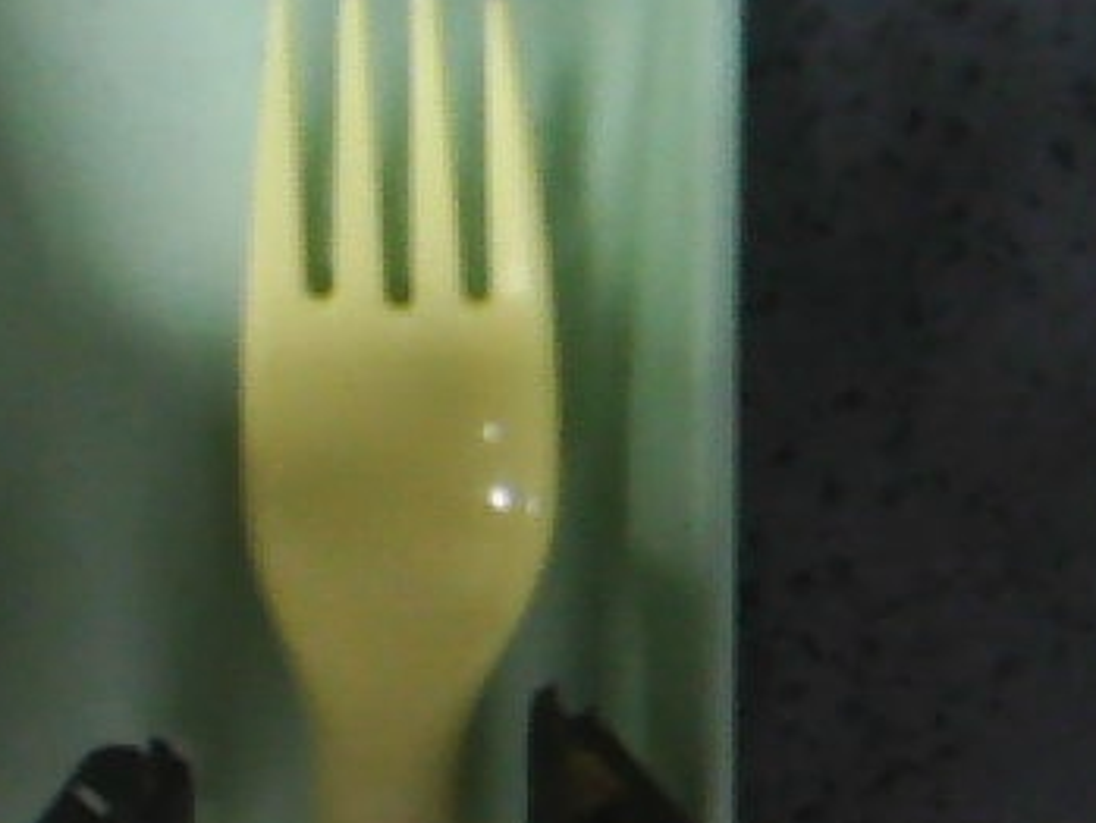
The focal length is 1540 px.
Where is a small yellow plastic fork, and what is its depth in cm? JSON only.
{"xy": [400, 419], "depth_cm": 12.0}
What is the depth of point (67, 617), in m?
0.132
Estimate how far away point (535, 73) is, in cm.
11.9
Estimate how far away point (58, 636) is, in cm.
13.2
